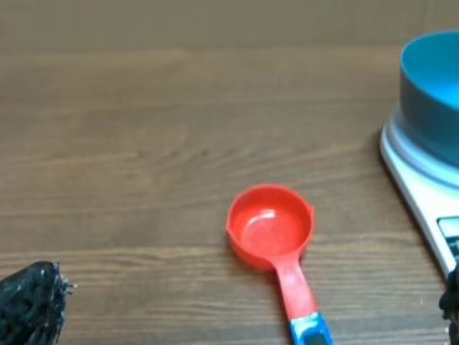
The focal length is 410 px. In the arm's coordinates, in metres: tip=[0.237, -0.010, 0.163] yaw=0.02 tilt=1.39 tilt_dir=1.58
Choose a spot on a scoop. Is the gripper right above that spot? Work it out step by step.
Scoop: pixel (269, 226)
Spot straight below the gripper: below the picture
Gap right in the picture ≈ 0.012 m
Gap up in the picture ≈ 0.167 m
Picture right, in the arm's axes = (cos(yaw), sin(yaw)) = (cos(0.02), sin(0.02)) = (1.000, 0.020)
Picture up, in the arm's axes = (-sin(yaw), cos(yaw)) = (-0.020, 1.000)
Move = gap right × picture right + gap up × picture up = 0.012 × (1.000, 0.020) + 0.167 × (-0.020, 1.000) = (0.009, 0.167) m
New position = tip + move = (0.237, -0.010) + (0.009, 0.167) = (0.246, 0.157) m
Distance to move = √(0.009² + 0.167²) = 0.167 m
Lined up (within 0.02 m)? 0.167 ≥ 0.02, so no
